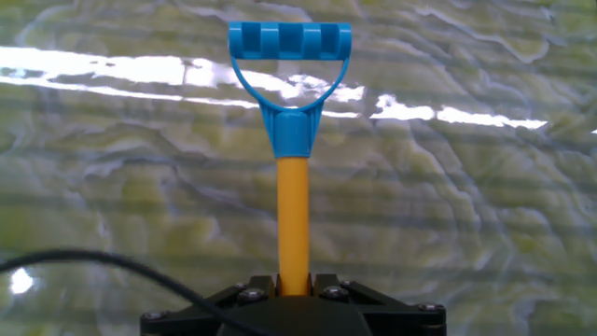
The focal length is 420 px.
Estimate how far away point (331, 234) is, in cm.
33.7
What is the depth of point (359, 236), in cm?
33.8
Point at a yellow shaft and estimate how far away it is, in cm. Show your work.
Pixel: (293, 168)
Edges: (278, 226), (308, 226)
Size in pixels = 308 - 278 = 30 px
Physical size ≈ 1.1 cm
Distance from the camera = focal length * physical size / size in pixels = 420 * 1.1 / 30 = 15.4 cm
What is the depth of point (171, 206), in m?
0.331
